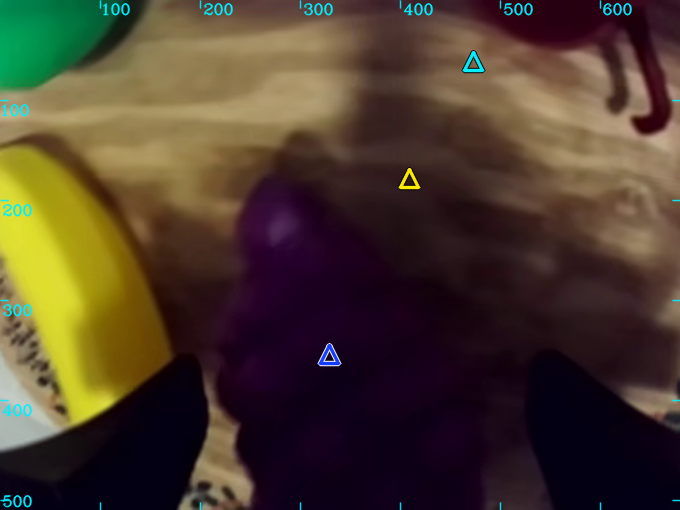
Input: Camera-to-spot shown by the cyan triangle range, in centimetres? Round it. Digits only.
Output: 11
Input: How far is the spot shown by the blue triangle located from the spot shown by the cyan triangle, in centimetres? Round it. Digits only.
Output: 7
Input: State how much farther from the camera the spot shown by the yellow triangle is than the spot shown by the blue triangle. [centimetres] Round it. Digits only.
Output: 3
